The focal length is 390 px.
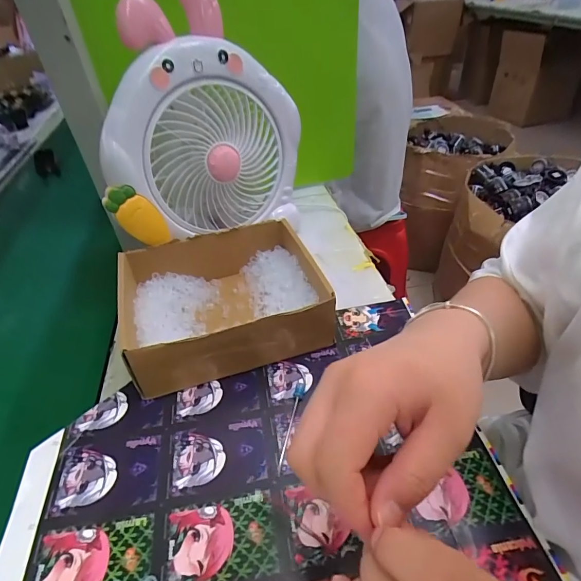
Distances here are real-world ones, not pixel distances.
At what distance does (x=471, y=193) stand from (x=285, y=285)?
94.0 centimetres

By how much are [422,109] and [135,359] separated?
1768mm

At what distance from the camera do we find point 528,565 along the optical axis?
26.6 centimetres

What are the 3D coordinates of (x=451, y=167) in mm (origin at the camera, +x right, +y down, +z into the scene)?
(566, -431, 1357)

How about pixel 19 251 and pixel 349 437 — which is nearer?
pixel 349 437

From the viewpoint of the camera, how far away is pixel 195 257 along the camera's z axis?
48.9cm

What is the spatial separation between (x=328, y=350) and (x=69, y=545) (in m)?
0.274

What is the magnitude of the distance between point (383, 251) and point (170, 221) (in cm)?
78.7

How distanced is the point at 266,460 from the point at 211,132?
36.8cm

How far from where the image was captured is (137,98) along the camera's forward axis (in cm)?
41.1

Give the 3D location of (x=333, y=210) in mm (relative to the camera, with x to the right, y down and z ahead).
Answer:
(71, -131, 633)

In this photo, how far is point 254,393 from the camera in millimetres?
383

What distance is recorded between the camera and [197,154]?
46.3cm

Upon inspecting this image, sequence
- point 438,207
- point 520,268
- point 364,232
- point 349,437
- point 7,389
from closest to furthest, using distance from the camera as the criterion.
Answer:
point 349,437, point 520,268, point 7,389, point 364,232, point 438,207

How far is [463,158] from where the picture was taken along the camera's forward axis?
53.92 inches

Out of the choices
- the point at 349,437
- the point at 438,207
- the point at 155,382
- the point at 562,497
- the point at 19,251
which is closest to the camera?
the point at 349,437

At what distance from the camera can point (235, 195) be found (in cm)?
51.6

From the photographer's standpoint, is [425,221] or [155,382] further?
[425,221]

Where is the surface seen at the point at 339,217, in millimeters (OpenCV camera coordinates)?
(78, -117, 617)

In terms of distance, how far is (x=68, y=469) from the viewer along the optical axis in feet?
1.078

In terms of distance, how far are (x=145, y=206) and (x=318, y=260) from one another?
23.5 centimetres

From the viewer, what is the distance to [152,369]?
358 mm
